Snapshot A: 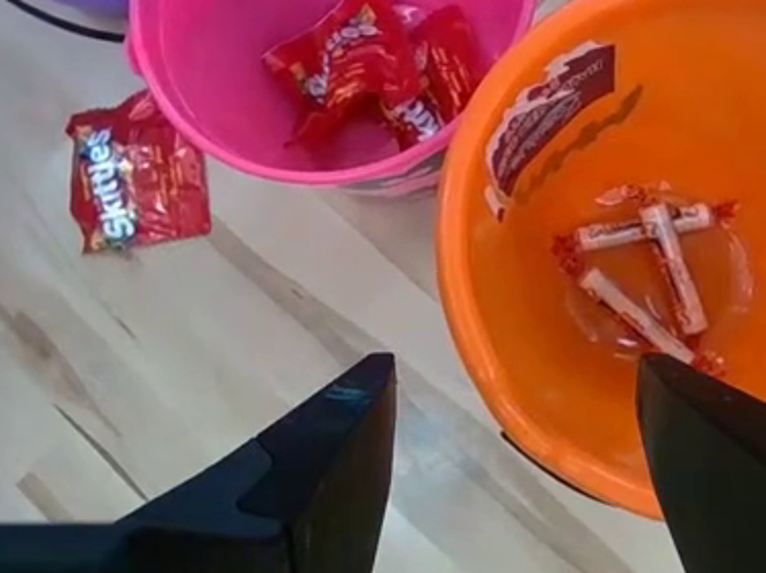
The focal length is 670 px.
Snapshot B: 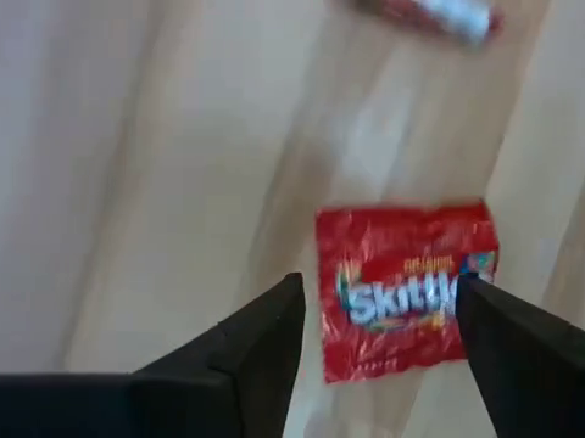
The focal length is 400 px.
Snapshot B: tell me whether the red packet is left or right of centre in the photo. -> right
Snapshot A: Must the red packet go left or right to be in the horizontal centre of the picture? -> right
